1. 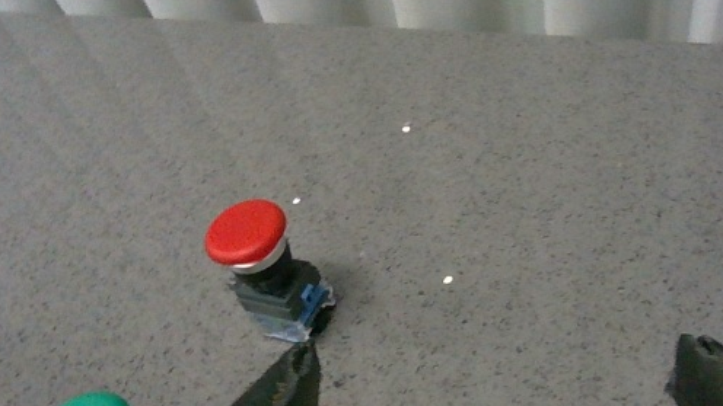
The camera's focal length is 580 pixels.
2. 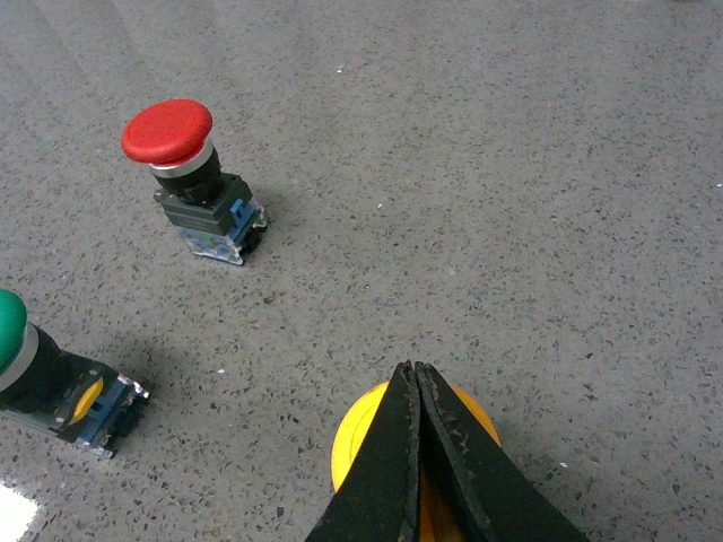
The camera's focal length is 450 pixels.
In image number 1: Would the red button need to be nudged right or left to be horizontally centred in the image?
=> Right
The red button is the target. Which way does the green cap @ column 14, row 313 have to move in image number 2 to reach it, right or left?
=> Right
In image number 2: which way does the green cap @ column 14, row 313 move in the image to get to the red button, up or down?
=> Up
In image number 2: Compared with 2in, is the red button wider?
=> No
